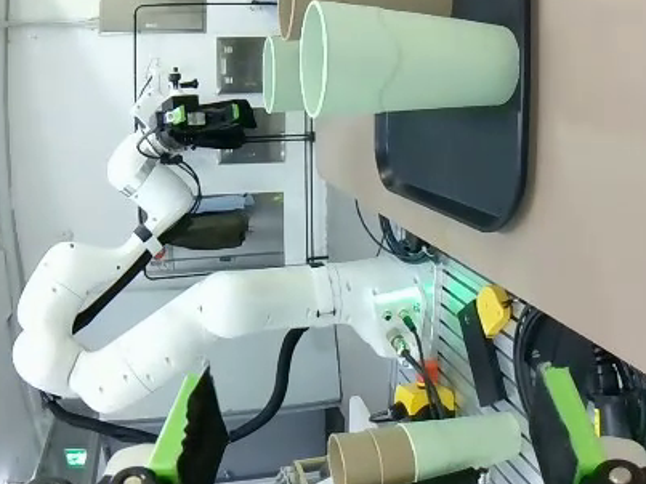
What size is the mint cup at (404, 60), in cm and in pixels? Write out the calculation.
True size ≈ 17.2 cm
Opposite edges: (300, 60), (518, 60)
Size in pixels = 518 − 300 = 218 px
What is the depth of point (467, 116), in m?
0.52
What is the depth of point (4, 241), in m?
3.61
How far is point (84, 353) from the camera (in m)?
0.88
